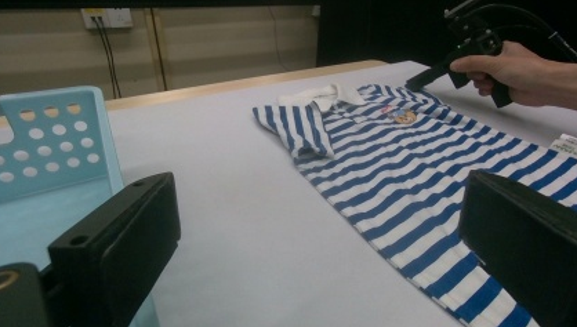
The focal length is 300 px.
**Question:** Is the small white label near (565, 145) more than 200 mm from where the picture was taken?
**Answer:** yes

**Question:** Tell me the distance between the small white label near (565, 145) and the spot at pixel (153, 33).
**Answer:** roughly 1439 mm

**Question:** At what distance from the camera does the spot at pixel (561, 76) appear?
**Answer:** The spot at pixel (561, 76) sits about 359 mm away.

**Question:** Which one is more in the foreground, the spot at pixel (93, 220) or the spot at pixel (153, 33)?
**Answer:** That's the spot at pixel (93, 220).

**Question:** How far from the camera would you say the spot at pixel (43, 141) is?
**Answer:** Roughly 240 mm from the viewpoint.

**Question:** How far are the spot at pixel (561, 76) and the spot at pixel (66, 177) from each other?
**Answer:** The distance is about 543 mm.

